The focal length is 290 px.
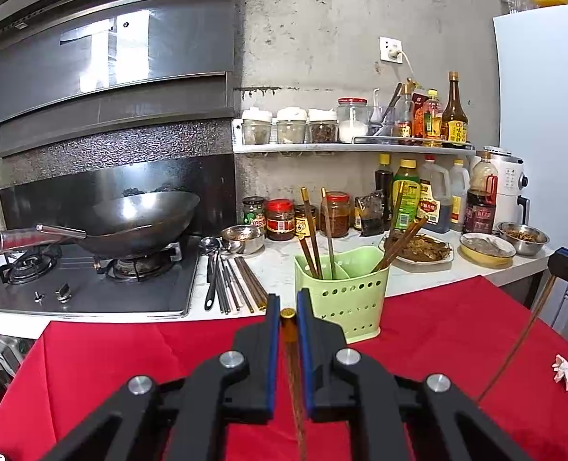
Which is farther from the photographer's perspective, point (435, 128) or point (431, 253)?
point (435, 128)

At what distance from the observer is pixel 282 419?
309 mm

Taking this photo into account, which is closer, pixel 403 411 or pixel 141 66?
pixel 403 411

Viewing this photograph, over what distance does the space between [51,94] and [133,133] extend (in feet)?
1.075

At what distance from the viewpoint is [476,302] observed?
508 millimetres

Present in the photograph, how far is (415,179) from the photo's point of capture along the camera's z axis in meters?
0.900

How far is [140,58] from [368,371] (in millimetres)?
886

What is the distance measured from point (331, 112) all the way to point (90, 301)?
0.770m

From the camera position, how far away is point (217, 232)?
0.910 m

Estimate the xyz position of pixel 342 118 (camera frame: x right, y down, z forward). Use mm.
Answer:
(168, -321, 779)

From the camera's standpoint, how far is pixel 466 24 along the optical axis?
78.5 cm

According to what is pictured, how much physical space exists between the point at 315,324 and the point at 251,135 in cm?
70.9

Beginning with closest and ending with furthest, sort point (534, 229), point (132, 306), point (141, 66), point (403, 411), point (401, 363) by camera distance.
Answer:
point (403, 411) < point (401, 363) < point (132, 306) < point (141, 66) < point (534, 229)

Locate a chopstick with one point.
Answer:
[296, 392]

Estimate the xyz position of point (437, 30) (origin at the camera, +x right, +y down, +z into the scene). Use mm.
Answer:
(572, -750, 789)

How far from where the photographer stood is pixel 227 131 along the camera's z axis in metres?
0.816

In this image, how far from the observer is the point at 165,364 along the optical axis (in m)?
0.391

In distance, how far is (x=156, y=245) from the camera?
0.605 metres
